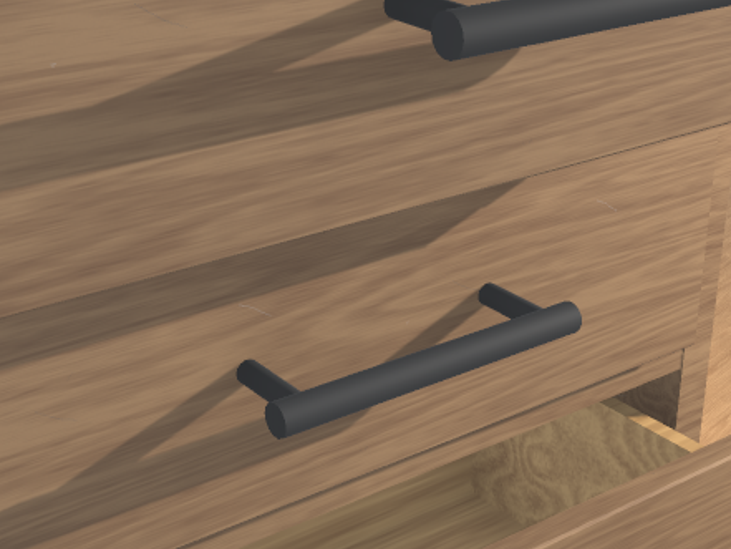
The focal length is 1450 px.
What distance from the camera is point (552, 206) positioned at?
49.7 cm

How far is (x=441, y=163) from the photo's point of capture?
0.363 meters

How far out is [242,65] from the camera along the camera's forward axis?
1.038 ft

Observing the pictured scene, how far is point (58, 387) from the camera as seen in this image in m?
0.398

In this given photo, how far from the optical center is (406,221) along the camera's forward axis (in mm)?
457

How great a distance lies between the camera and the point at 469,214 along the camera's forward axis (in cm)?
47.4

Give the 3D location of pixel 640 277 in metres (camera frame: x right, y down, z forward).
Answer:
(0.103, 0.001, 0.540)

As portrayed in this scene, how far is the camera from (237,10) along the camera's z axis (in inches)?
12.23

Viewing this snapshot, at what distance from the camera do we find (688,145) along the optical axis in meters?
0.532

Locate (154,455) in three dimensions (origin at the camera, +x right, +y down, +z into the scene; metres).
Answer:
(-0.062, 0.053, 0.427)

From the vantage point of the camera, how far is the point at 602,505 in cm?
50.6
